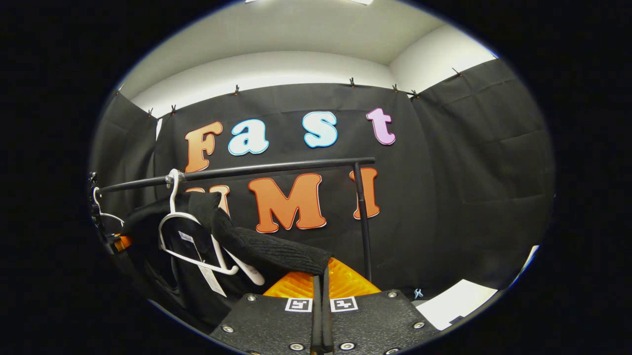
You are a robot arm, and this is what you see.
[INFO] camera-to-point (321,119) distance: 925 mm
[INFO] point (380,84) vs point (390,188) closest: Point (390,188)
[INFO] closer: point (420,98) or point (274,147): Point (274,147)
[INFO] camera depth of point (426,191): 981 mm
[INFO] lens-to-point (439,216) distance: 958 mm
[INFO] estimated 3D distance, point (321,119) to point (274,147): 363 mm
